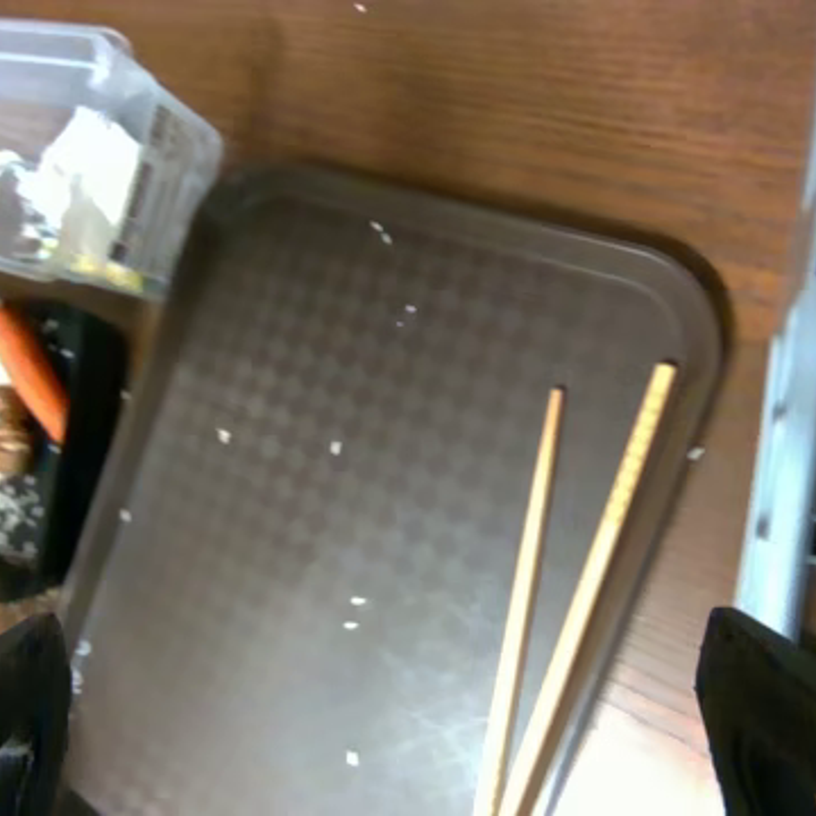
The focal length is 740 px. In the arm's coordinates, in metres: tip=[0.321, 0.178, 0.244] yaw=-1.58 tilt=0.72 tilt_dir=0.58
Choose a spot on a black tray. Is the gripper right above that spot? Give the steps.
Black tray: at (293, 574)
Going straight down, the gripper lands at: (645, 566)
Error right in the picture: about -0.180 m
Error up in the picture: about -0.011 m
Picture right, in the arm's axes = (cos(yaw), sin(yaw)) = (cos(-1.58), sin(-1.58)) = (-0.009, -1.000)
Picture up, in the arm's axes = (-sin(yaw), cos(yaw)) = (1.000, -0.009)
Move = error right * picture right + error up * picture up = -0.180 * (-0.009, -1.000) + (-0.011) * (1.000, -0.009) = (-0.009, 0.180) m
Goal = tip + move = (0.321, 0.178) + (-0.009, 0.180) = (0.312, 0.358) m
Length of the move = sqrt((-0.009)^2 + 0.180^2) = 0.180 m
Lined up (within 0.02 m)? 0.180 >= 0.02, so no
